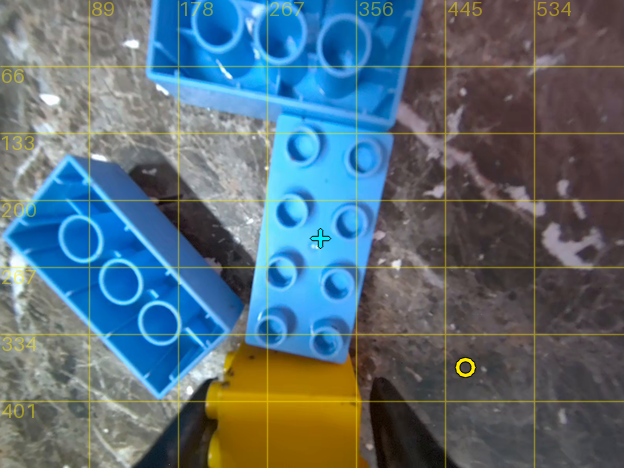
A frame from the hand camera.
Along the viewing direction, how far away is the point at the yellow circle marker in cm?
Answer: 10.2cm.
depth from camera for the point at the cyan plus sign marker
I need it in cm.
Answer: 7.5cm.
